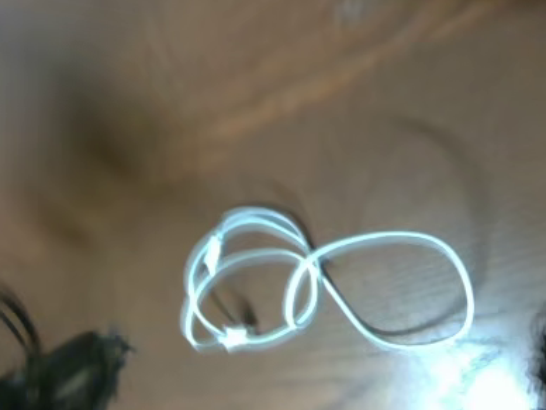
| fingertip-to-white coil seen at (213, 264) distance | 0.260 meters |
